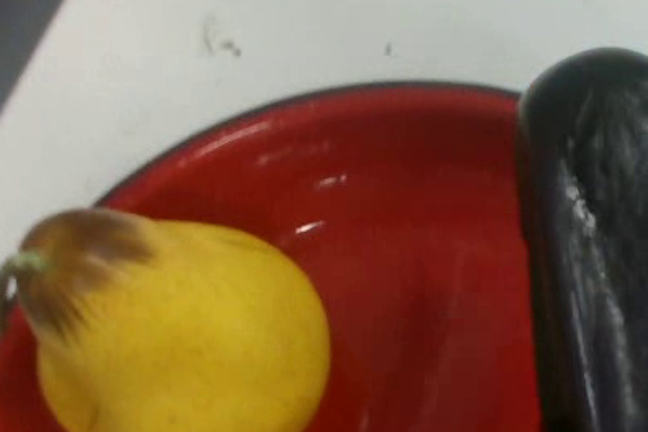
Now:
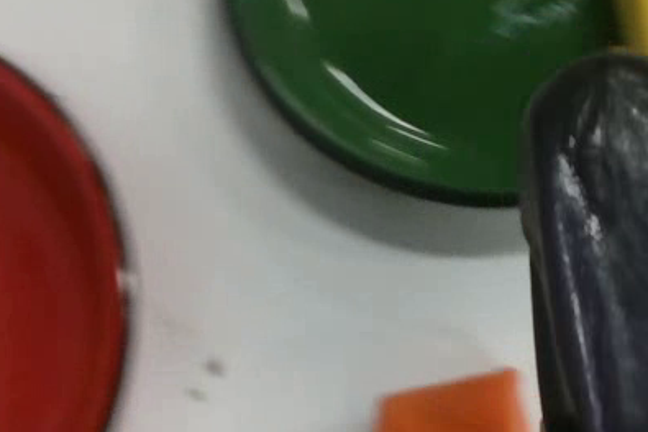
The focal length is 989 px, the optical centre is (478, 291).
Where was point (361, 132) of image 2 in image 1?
out of view
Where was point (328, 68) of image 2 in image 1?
out of view
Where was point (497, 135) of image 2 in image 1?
out of view
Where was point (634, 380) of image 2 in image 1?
moved
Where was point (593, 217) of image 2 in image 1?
moved
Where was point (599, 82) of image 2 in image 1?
moved
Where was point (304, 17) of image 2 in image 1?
out of view
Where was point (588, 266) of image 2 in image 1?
moved
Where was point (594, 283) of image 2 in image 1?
moved
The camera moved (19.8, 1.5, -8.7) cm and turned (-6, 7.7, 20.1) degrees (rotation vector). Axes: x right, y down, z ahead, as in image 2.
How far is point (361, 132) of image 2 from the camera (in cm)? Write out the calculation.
Same point in image 1: out of view, so can't triangulate
Depth ~ 37.7 cm
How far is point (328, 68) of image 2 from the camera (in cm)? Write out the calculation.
Same point in image 1: out of view, so can't triangulate
Depth ~ 38.8 cm
